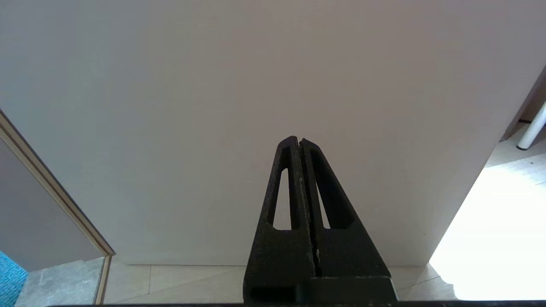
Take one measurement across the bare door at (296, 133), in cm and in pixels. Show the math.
Physical size ≈ 91.1 cm
Opposite edges: (21, 133), (503, 133)
Size in the image = 503 − 21 = 482 px
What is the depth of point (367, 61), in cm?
41.7
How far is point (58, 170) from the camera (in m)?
0.612
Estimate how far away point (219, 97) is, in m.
0.473
